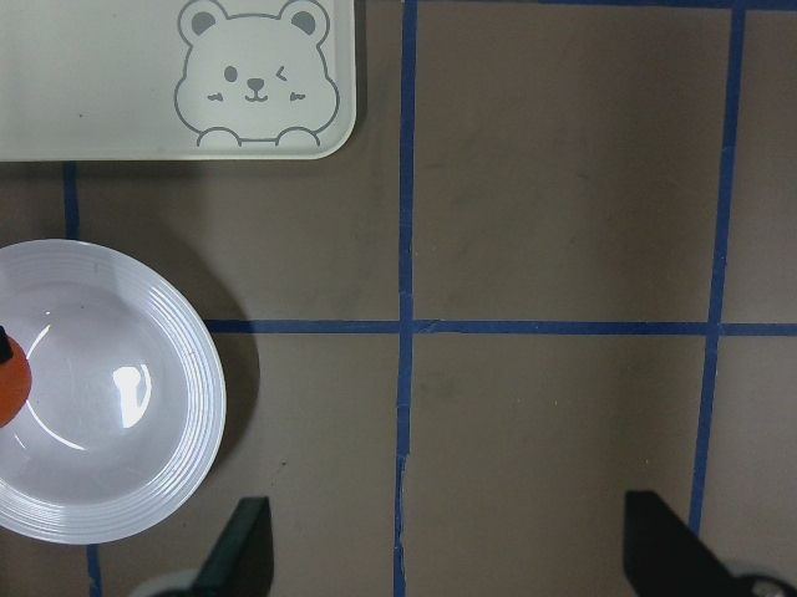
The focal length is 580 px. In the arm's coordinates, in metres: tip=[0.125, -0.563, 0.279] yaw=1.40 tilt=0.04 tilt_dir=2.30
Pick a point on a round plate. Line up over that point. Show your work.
Round plate: at (112, 442)
Where the gripper would land: (408, 345)
Error right in the picture ≈ -0.228 m
Error up in the picture ≈ -0.069 m
Picture right, in the arm's axes = (cos(yaw), sin(yaw)) = (cos(1.40), sin(1.40)) = (0.170, 0.985)
Picture up, in the arm's axes = (-sin(yaw), cos(yaw)) = (-0.985, 0.170)
Move = error right · picture right + error up · picture up = -0.228 · (0.170, 0.985) + (-0.069) · (-0.985, 0.170) = (0.029, -0.236) m
New position = tip + move = (0.125, -0.563) + (0.029, -0.236) = (0.154, -0.799) m
Length of the move = √(0.029² + (-0.236)²) = 0.238 m
Already lined up (within 0.02 m)? 0.238 ≥ 0.02, so no
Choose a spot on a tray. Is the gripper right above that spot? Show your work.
Tray: at (108, 80)
Where the gripper would land: (408, 345)
Error right in the picture ≈ -0.207 m
Error up in the picture ≈ 0.197 m
Picture right, in the arm's axes = (cos(yaw), sin(yaw)) = (cos(1.40), sin(1.40)) = (0.170, 0.985)
Picture up, in the arm's axes = (-sin(yaw), cos(yaw)) = (-0.985, 0.170)
Move = error right · picture right + error up · picture up = -0.207 · (0.170, 0.985) + 0.197 · (-0.985, 0.170) = (-0.229, -0.170) m
New position = tip + move = (0.125, -0.563) + (-0.229, -0.170) = (-0.104, -0.733) m
Length of the move = √((-0.229)² + (-0.170)²) = 0.285 m
Lined up (within 0.02 m)? 0.285 ≥ 0.02, so no
